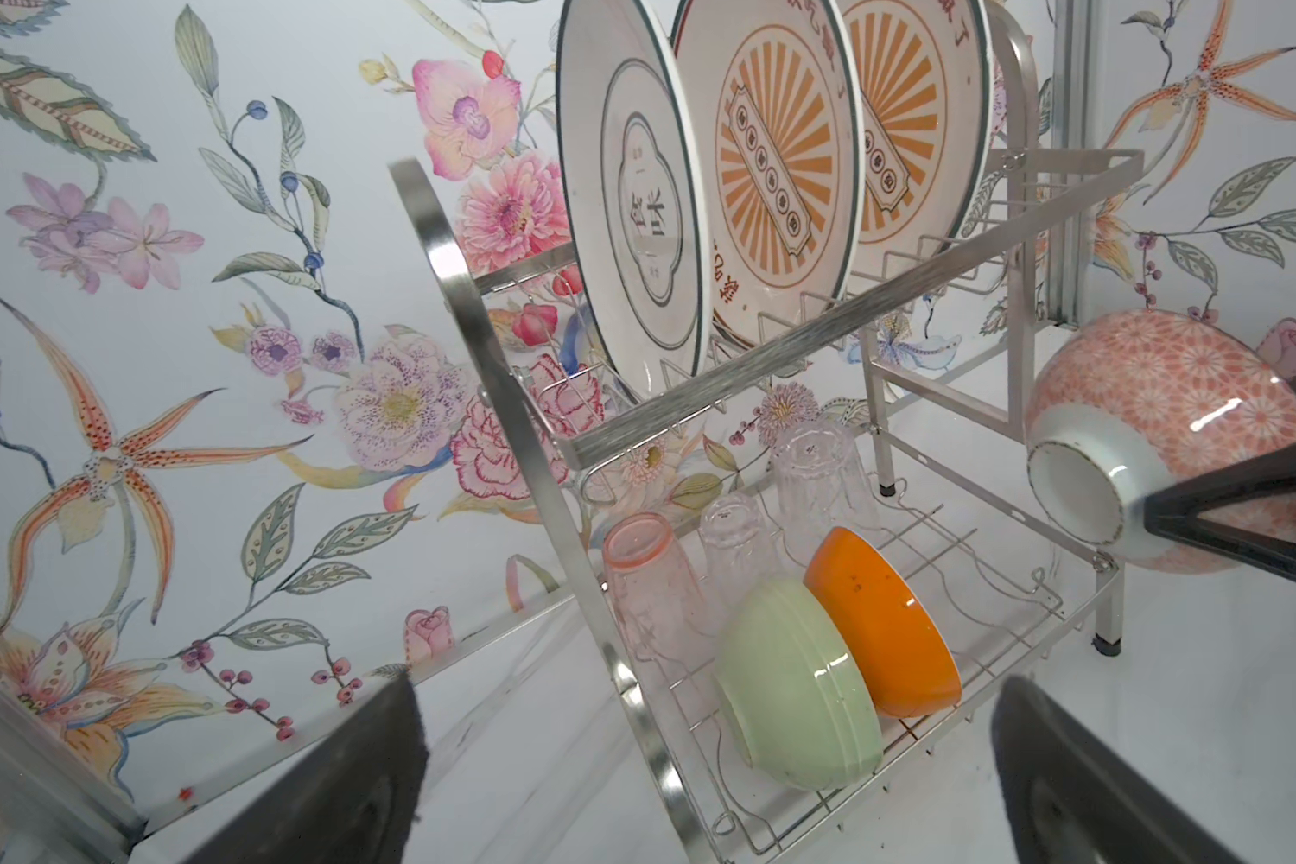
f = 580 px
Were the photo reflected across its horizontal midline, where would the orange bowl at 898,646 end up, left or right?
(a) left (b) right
b
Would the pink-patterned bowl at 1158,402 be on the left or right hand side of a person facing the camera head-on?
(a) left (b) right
a
